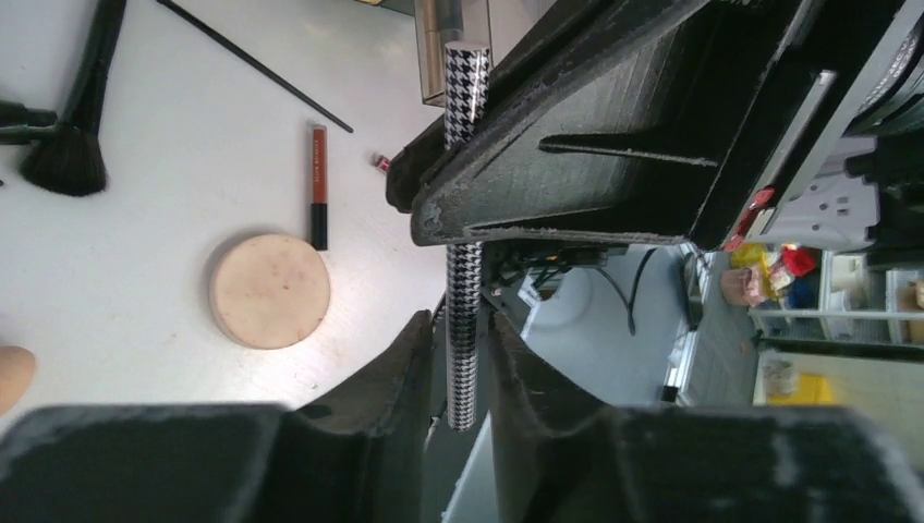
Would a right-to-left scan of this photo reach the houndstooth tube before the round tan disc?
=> yes
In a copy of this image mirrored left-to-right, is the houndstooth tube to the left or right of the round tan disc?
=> left
